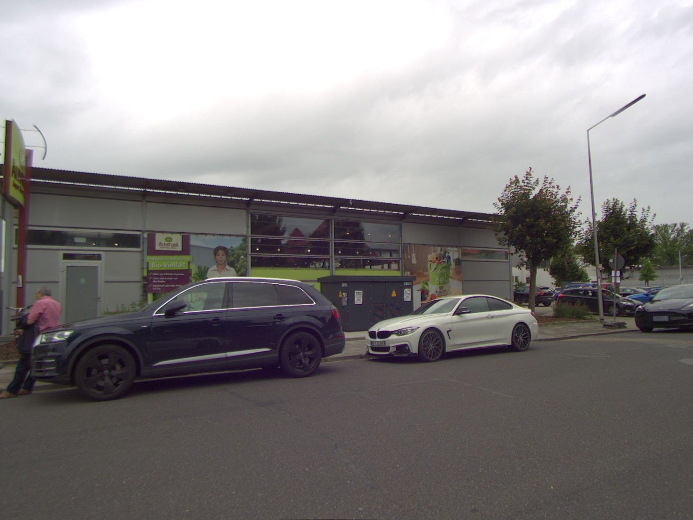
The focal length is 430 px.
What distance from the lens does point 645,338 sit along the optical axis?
445 inches

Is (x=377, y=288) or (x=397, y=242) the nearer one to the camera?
(x=377, y=288)

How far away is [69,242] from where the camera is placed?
44.6ft

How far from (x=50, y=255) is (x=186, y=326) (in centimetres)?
986

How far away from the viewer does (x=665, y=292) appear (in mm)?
16565

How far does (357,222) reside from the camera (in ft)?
69.0

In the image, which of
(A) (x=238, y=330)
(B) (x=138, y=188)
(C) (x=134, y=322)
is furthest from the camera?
(B) (x=138, y=188)

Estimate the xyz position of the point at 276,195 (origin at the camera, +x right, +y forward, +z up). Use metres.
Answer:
(-2.78, 16.83, 2.45)

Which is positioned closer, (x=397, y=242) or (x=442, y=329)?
(x=442, y=329)

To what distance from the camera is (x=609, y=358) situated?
818cm

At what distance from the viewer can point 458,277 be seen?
2209cm

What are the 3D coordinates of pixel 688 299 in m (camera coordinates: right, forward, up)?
(11.19, 14.31, -1.24)

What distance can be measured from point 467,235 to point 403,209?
4653 millimetres

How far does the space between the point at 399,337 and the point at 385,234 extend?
15.4 metres

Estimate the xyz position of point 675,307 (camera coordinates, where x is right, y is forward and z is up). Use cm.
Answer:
(1072, 1426, -151)

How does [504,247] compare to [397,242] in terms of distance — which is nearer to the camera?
[397,242]

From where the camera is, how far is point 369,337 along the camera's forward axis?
940 cm

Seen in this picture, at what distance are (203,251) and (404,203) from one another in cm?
887

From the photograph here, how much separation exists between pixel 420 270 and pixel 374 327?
11977 mm

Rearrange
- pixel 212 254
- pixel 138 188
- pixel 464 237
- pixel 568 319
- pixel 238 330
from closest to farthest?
pixel 238 330 < pixel 138 188 < pixel 212 254 < pixel 568 319 < pixel 464 237

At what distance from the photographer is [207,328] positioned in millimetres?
6612

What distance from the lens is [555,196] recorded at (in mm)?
19949

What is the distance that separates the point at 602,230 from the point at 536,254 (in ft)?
30.7
